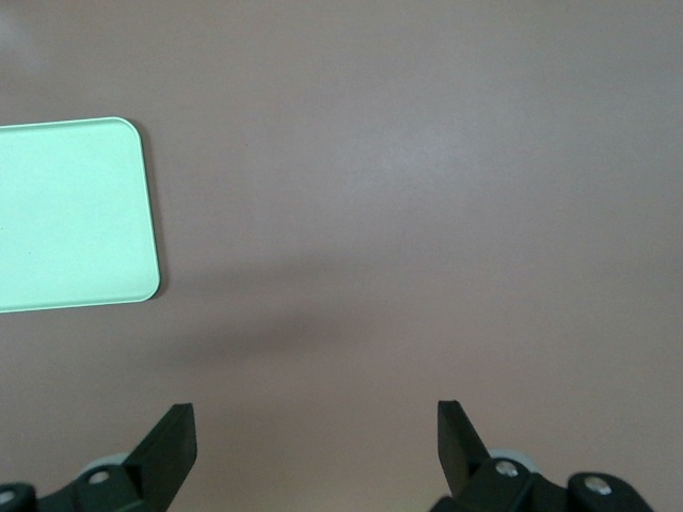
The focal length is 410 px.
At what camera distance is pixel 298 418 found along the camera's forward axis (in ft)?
2.10

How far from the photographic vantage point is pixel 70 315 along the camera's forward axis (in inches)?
24.44

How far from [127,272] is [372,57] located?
1.547 ft

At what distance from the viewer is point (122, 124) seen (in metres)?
0.58

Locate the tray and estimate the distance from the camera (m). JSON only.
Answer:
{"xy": [65, 214], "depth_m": 0.598}

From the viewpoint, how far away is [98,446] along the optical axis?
2.127 ft

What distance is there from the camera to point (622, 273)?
0.61 meters

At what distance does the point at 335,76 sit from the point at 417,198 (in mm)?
207

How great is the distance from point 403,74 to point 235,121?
246 mm

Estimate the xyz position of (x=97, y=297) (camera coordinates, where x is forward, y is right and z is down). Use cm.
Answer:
(61.4, -36.9, 5.9)

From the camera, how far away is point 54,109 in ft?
1.91

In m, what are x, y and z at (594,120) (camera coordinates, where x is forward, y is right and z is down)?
(0.580, 0.356, -0.196)

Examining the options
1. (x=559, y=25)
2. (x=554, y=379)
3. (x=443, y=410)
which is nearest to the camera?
(x=443, y=410)

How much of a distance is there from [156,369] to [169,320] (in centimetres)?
8.2

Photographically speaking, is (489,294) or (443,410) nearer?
(443,410)

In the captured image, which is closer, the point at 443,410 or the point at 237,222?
the point at 443,410

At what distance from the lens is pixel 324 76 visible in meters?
0.57

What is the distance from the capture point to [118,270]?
0.61m
